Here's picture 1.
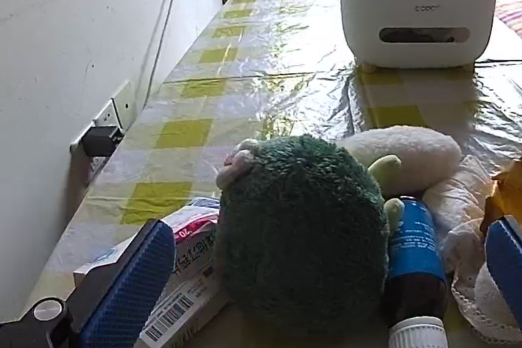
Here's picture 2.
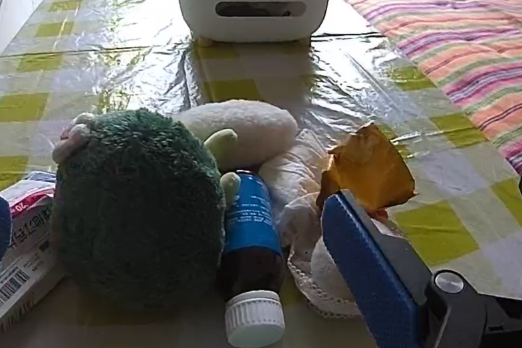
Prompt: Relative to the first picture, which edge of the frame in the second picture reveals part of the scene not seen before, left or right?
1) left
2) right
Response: 2)

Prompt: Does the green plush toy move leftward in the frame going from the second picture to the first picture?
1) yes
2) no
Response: 2)

